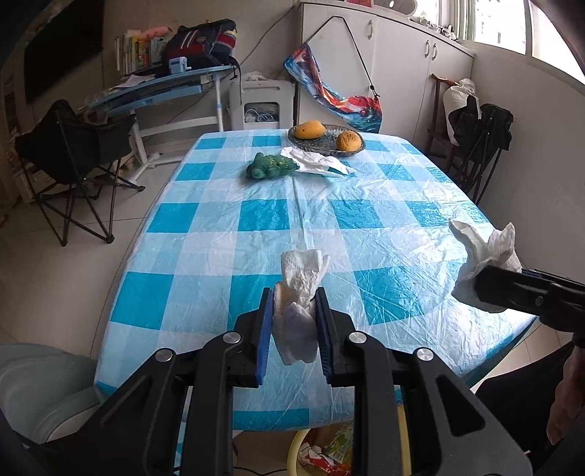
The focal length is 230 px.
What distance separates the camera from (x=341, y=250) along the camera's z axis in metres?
0.22

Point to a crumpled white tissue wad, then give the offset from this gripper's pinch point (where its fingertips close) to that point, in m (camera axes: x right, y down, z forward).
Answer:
(301,278), offset (0.006, -0.013, -0.008)

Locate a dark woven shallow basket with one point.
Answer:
(325,144)

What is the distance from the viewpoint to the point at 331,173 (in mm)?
310

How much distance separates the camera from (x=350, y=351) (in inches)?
2.86

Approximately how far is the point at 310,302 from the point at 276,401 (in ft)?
0.24

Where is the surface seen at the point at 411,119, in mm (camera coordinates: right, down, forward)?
(776, -760, 1157)

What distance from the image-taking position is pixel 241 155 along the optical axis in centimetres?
36.2

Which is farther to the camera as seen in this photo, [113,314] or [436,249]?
[436,249]

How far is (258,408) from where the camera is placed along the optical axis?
11.2 cm

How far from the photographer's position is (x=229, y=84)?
1018 mm

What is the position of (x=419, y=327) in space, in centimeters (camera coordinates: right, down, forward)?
(10.5, 7.3, 15.4)

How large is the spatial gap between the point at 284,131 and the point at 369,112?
2.992 feet

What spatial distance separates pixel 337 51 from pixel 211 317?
130.4 cm

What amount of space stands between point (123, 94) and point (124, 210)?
622 mm

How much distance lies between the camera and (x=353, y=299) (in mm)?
177

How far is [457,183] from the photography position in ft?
3.61

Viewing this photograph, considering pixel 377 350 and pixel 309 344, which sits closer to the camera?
pixel 377 350

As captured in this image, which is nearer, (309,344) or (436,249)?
(309,344)

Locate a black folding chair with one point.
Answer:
(70, 154)

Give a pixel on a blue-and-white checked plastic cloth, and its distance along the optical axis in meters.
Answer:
[328,216], 0.254 meters
